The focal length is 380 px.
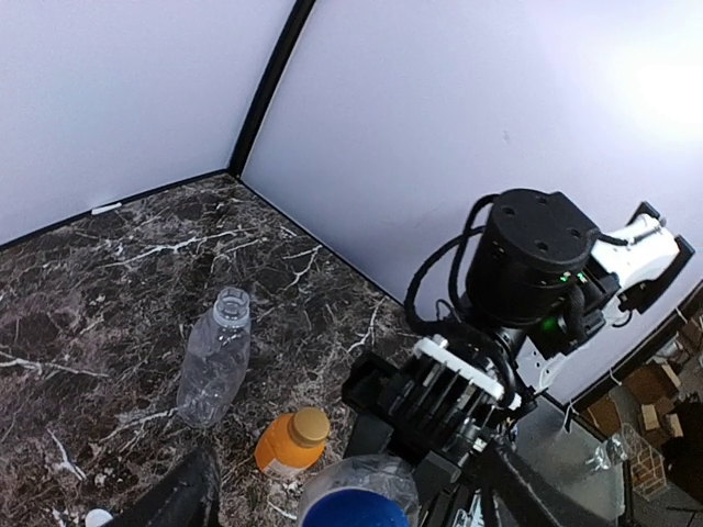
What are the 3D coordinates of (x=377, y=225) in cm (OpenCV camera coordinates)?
(7.6, -8.6, 81.5)

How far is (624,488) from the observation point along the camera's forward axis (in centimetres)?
62.0

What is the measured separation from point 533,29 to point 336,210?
1.848 feet

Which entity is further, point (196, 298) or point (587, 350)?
point (587, 350)

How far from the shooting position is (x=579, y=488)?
1.900 feet

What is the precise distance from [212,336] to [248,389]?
0.644ft

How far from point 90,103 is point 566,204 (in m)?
0.62

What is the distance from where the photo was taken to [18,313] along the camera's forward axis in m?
0.37

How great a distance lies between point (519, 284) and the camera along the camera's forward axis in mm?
176

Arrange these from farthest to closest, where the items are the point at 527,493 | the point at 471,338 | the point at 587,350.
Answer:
the point at 587,350
the point at 471,338
the point at 527,493

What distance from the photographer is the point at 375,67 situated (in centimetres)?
68.3

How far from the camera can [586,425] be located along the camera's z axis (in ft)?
2.39

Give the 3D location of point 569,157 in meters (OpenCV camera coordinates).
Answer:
(0.411, -0.194, 0.579)

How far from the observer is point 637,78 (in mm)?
460

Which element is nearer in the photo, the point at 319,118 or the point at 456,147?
the point at 456,147

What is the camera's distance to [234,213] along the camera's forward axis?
0.75 metres

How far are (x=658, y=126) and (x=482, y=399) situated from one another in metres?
0.69

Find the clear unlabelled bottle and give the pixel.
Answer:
(214, 362)
